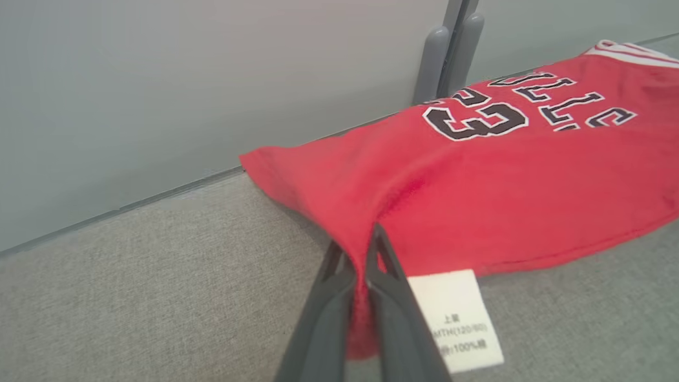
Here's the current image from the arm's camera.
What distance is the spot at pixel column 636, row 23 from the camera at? about 60.3 cm
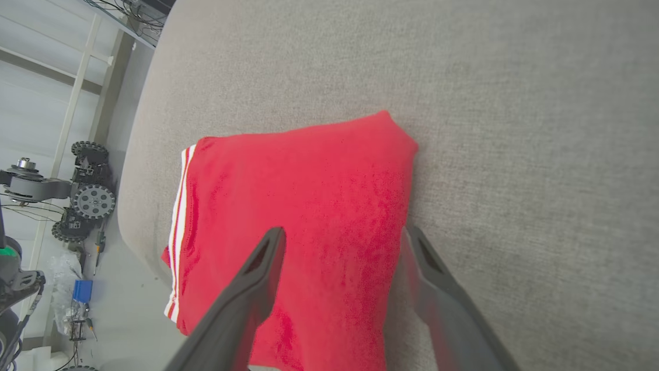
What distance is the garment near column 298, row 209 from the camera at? about 16.1 cm
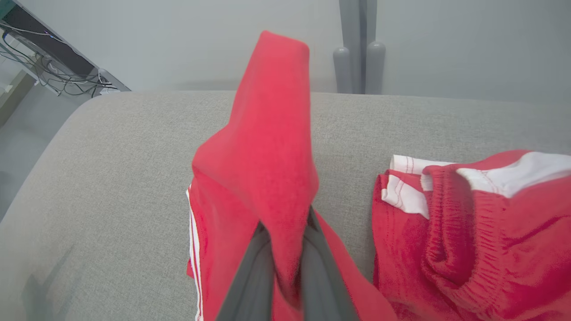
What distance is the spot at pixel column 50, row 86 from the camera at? about 131.0 cm
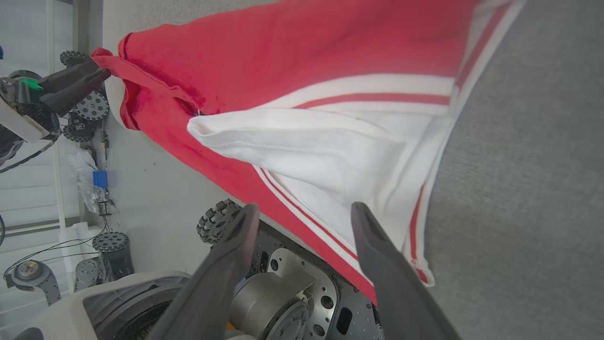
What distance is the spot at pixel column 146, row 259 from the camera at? about 134.6 cm
